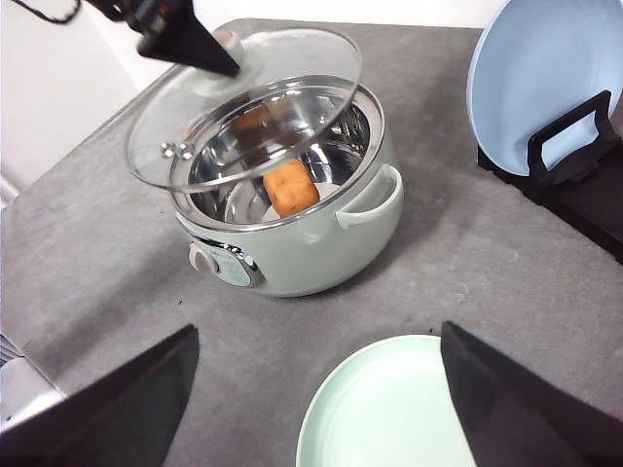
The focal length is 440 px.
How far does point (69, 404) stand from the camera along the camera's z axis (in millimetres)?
82

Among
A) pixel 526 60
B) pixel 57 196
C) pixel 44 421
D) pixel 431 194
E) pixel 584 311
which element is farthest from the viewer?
pixel 57 196

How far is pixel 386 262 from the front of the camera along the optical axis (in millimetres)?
491

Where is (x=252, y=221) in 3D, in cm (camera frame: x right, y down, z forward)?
(-8.2, -1.3, 53.2)

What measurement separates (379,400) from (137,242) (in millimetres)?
415

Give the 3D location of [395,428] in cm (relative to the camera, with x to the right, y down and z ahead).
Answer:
(6.4, 16.7, 37.5)

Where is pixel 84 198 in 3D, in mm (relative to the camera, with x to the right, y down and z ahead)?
(-394, -56, 739)

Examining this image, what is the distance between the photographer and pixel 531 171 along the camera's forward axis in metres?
0.47

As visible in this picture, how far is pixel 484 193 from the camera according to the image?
0.52 meters

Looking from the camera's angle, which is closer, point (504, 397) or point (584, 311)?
point (504, 397)

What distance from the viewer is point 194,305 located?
530 millimetres

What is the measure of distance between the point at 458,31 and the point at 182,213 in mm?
574

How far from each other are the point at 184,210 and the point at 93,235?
31.0cm

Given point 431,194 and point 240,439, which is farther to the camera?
point 431,194

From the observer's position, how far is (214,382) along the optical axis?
457mm

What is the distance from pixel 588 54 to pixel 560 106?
5.8 centimetres

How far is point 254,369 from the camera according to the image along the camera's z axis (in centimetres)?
45.4

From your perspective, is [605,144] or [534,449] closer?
[534,449]

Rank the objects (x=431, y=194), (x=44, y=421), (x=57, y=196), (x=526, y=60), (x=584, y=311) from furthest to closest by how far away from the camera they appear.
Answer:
(x=57, y=196)
(x=431, y=194)
(x=526, y=60)
(x=584, y=311)
(x=44, y=421)

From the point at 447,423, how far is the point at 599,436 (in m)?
0.33

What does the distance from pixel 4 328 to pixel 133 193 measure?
0.26 meters

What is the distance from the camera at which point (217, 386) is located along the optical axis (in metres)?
0.45

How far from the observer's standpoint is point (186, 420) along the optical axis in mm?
441
